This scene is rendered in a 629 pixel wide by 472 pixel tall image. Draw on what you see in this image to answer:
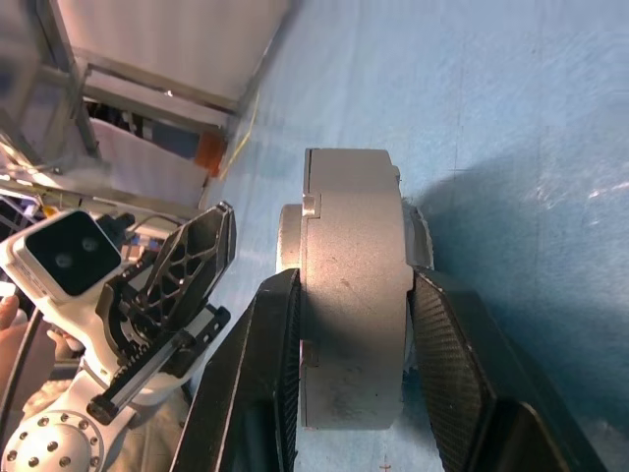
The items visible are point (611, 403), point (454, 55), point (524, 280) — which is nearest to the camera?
point (611, 403)

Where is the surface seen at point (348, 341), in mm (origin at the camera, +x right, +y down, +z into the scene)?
(9, 24, 89)

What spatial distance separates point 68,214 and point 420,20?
21.7 centimetres

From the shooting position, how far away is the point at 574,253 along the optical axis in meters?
0.094

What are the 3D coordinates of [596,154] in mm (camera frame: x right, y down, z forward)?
(72, -21, 96)

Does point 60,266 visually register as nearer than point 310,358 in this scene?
No

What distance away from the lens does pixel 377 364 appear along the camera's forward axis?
9.0 cm

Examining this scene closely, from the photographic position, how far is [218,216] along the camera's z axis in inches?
6.23

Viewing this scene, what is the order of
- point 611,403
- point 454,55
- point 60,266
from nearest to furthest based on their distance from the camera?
point 611,403
point 454,55
point 60,266

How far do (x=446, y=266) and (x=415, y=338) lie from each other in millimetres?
57

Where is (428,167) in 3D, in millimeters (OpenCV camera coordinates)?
(50, -29, 164)

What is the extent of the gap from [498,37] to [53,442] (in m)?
0.313

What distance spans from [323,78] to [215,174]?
739mm

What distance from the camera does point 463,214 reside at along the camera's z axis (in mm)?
137

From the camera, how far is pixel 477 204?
0.431ft

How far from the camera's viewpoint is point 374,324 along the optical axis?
0.088 m

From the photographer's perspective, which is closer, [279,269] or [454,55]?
[279,269]

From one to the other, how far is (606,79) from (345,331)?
0.304 ft

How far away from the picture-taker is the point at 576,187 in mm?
98

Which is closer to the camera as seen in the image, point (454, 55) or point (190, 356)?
point (454, 55)

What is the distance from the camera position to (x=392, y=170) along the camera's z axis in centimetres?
10.9

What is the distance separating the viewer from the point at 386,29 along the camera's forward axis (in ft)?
0.809
